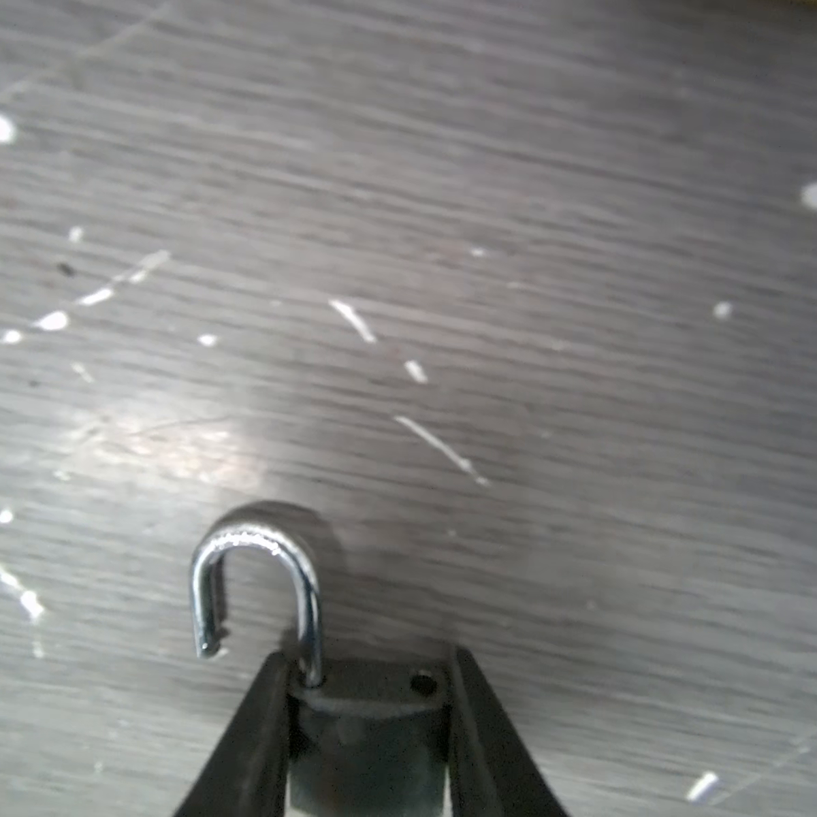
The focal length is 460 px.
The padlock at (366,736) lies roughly 1.3 centimetres from the fingertips.
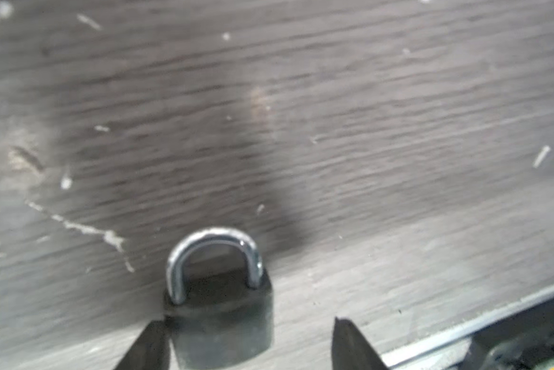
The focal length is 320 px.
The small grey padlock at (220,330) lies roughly 0.8 centimetres from the fingertips.
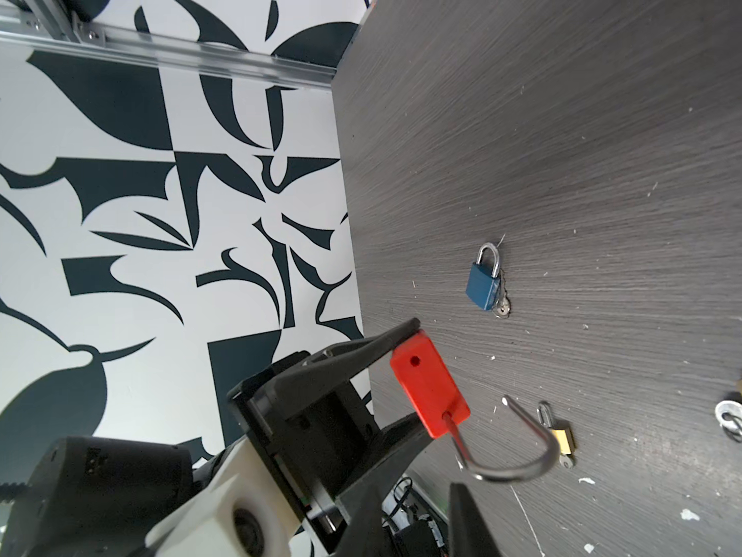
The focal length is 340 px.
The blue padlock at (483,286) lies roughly 27.6 centimetres from the fingertips.
